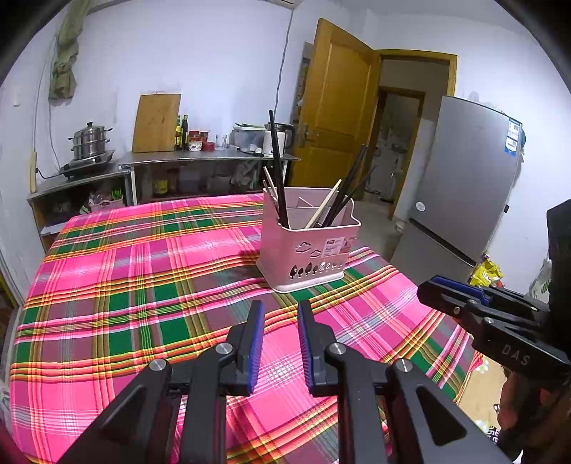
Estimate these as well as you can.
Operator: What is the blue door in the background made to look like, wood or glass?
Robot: Wood, but it's brown, not blue.
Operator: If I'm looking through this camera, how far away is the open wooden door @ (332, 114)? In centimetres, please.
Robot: around 149.7 centimeters
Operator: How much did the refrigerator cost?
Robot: I can't tell its price from the photo.
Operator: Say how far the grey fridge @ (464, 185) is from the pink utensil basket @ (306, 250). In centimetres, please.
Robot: around 102.3 centimeters
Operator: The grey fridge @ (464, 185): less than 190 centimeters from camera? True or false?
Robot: true
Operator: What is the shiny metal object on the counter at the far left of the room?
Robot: A stacked metal pot with a lid.
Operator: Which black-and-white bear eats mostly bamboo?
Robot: The giant panda.
